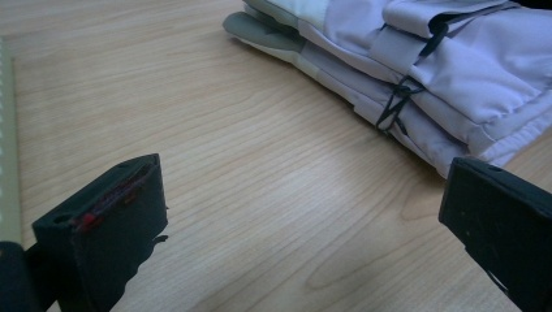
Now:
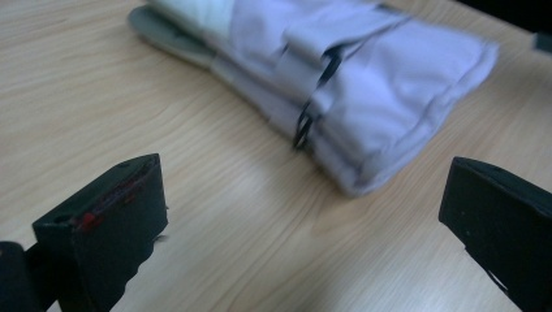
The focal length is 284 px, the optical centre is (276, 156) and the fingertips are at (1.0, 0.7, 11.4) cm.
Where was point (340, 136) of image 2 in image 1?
[445, 105]
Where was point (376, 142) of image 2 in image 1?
[490, 109]
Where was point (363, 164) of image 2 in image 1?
[472, 135]
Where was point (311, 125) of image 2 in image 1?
[405, 104]
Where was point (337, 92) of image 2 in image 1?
[440, 64]
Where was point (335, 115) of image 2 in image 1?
[438, 84]
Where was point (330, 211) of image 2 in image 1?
[420, 199]
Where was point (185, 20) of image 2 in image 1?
[283, 9]
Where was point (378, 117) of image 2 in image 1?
[490, 85]
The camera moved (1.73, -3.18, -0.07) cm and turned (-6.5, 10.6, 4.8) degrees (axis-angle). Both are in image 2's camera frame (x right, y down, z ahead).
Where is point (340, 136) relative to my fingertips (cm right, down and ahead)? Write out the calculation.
In image 1: (445, 105)
Lens distortion: small
With the camera's turn undone = (445, 105) rotated by (6.5, -10.6, -4.8) degrees = (378, 66)
Disparity in y = 66 - 136 = -70 px
Pixels from centre = 66 - 156 = -90 px
Depth = (focal length × move down - pixels from centre × move ahead) / disparity = (284 × (-3.18) - (-90) × (-0.07)) / (-70) = (-903.12 - 6.3) / (-70) = -909.42 / (-70) = 13.0 cm
Right of the camera = (x - centre x) × depth / focal length = (340 - 276) × 13.0 / 284 = 2.9 cm
Down from the camera = (y - centre y) × depth / focal length = (136 - 156) × 13.0 / 284 = -0.9 cm
From the fingertips = (right, down, depth) - fingertips = (2.9, -0.9, 13.0) - (1.0, 0.7, 11.4) = (1.9, -1.6, 1.6) cm
Between the fingers? no
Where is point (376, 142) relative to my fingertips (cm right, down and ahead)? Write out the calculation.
In image 1: (490, 109)
Lens distortion: small
With the camera's turn undone = (490, 109) rotated by (6.5, -10.6, -4.8) degrees = (416, 68)
Disparity in y = 68 - 142 = -74 px
Pixels from centre = 68 - 156 = -88 px
Depth = (focal length × move down - pixels from centre × move ahead) / disparity = (284 × (-3.18) - (-88) × (-0.07)) / (-74) = (-903.12 - 6.16) / (-74) = -909.28 / (-74) = 12.3 cm
Right of the camera = (x - centre x) × depth / focal length = (376 - 276) × 12.3 / 284 = 4.3 cm
Down from the camera = (y - centre y) × depth / focal length = (142 - 156) × 12.3 / 284 = -0.6 cm
From the fingertips = (right, down, depth) - fingertips = (4.3, -0.6, 12.3) - (1.0, 0.7, 11.4) = (3.3, -1.3, 0.9) cm
Between the fingers? maybe
